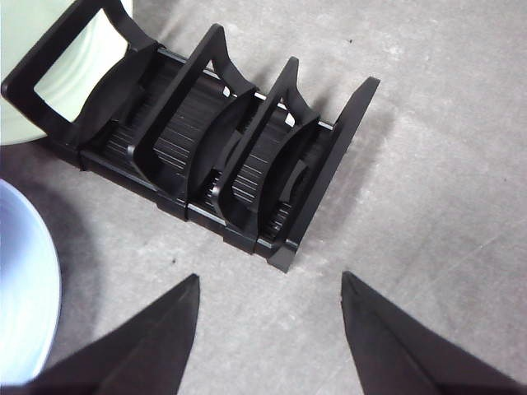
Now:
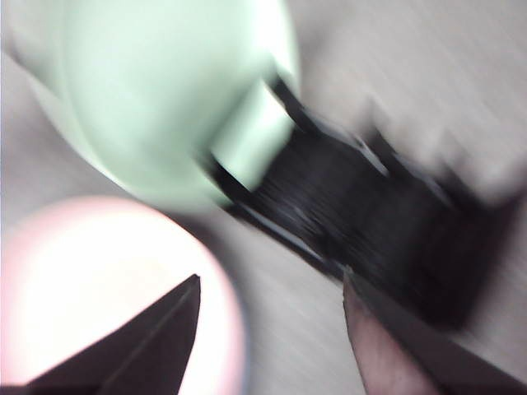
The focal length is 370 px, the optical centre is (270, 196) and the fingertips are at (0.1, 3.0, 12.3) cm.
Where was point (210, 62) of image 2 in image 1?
out of view
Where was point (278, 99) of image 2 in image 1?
[110, 19]
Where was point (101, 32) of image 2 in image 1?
out of view
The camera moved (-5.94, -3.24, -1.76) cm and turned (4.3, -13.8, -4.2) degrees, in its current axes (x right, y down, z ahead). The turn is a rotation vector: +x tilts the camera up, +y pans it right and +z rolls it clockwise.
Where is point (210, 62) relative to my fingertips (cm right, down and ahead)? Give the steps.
In image 1: out of view, so can't triangulate
Depth ≈ 31.7 cm
Right of the camera = (x - centre x) · depth / focal length = (210 - 270) · 31.7 / 370 = -5.1 cm
Down from the camera = (y - centre y) · depth / focal length = (62 - 196) · 31.7 / 370 = -11.5 cm
Offset = (right, down, depth) - fingertips = (-5.1, -11.5, 31.7) - (0.1, 3.0, 12.3) = (-5.2, -14.5, 19.4) cm
Is that point where the fingertips would close? no
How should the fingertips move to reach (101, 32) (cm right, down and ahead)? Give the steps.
In image 1: out of view, so can't triangulate
Depth ≈ 24.5 cm
Right of the camera = (x - centre x) · depth / focal length = (101 - 270) · 24.5 / 370 = -11.2 cm
Down from the camera = (y - centre y) · depth / focal length = (32 - 196) · 24.5 / 370 = -10.9 cm
Offset = (right, down, depth) - fingertips = (-11.2, -10.9, 24.5) - (0.1, 3.0, 12.3) = (-11.3, -13.9, 12.2) cm
Is that point where the fingertips would close? no
